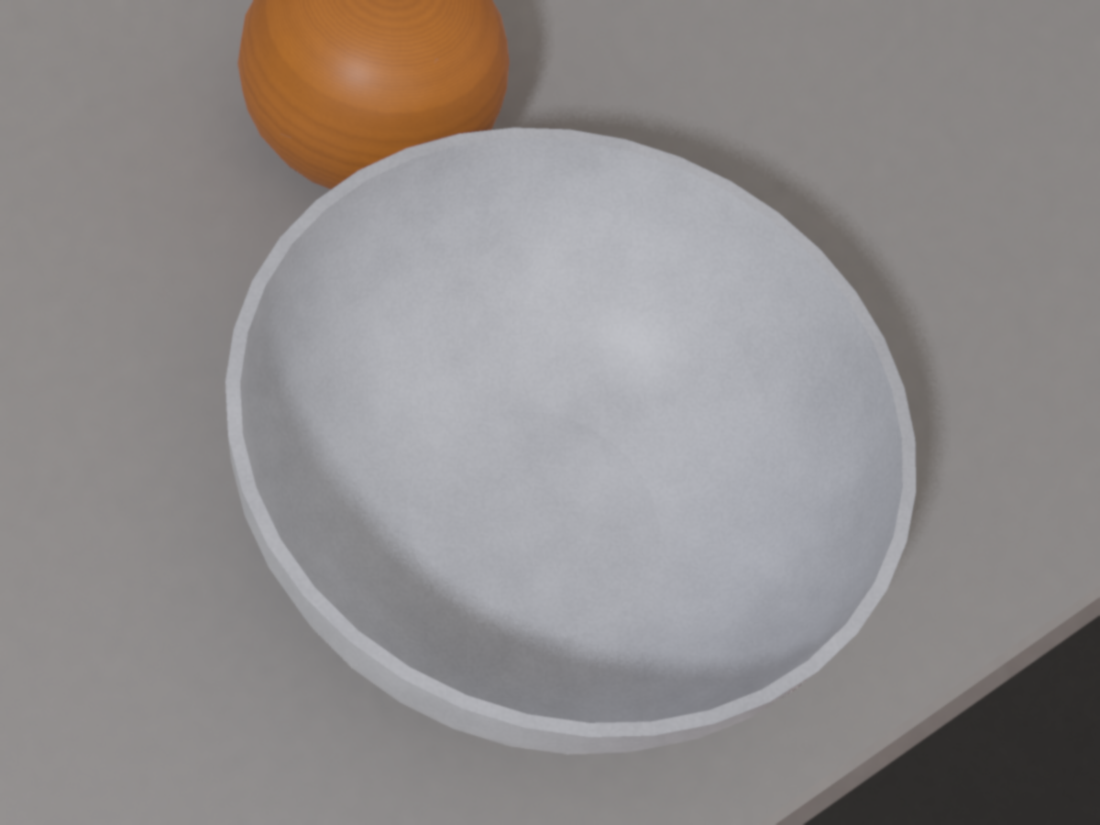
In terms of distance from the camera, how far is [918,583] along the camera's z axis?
58.9cm

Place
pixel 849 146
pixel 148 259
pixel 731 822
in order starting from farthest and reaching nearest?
1. pixel 849 146
2. pixel 148 259
3. pixel 731 822

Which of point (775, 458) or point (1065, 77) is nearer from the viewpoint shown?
point (775, 458)

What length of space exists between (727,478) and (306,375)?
0.103 m

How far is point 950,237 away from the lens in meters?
0.645

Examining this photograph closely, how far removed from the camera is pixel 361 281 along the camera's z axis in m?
0.567

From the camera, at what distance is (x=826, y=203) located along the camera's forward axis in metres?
0.642

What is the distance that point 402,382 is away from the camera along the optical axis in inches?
22.79

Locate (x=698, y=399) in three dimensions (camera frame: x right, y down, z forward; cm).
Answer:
(3.6, -0.3, 58.8)

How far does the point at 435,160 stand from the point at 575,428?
74mm

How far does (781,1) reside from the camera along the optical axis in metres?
0.676

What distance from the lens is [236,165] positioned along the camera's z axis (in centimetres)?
61.2

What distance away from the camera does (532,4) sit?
65.7 cm

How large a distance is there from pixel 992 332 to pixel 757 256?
88mm

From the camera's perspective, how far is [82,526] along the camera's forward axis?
0.553m

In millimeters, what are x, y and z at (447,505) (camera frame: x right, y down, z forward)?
(-24, 22, 569)

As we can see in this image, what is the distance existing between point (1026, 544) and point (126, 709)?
0.724 ft

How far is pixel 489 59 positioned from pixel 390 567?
123mm

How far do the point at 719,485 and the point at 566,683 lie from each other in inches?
2.55

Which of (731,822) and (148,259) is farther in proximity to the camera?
(148,259)

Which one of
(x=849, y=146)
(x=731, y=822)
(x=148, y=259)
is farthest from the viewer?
(x=849, y=146)

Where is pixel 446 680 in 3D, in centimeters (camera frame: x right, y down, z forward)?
(-2.2, 5.8, 53.7)

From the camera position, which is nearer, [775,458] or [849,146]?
[775,458]
